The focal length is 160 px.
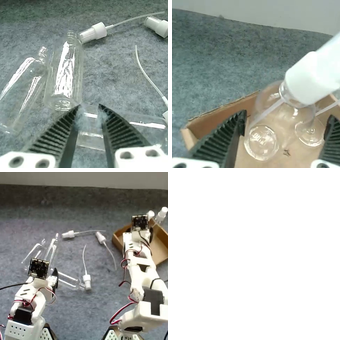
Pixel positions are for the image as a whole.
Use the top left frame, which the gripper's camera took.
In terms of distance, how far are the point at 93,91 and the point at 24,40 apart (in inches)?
5.77

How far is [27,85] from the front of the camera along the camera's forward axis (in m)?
0.217

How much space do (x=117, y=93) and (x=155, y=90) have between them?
5.0 cm

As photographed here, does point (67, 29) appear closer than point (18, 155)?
No

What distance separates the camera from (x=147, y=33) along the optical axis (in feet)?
0.842

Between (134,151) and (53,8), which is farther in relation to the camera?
(53,8)

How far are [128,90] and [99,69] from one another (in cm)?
5.0

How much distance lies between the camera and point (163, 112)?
186 mm

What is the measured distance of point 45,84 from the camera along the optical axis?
0.217 m

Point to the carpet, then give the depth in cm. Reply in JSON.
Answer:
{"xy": [112, 70], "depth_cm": 22.3}

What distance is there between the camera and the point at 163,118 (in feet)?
0.595

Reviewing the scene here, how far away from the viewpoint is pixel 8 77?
0.226 metres

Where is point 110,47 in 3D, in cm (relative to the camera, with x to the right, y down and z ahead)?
(4.1, -5.7, 24.6)

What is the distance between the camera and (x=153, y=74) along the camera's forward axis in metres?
0.214

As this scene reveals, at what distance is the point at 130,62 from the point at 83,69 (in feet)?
0.224

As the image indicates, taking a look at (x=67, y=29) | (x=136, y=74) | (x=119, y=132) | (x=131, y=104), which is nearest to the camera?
(x=119, y=132)

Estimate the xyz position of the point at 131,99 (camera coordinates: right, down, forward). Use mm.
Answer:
(61, 20, 197)

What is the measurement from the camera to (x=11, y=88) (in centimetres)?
17.4
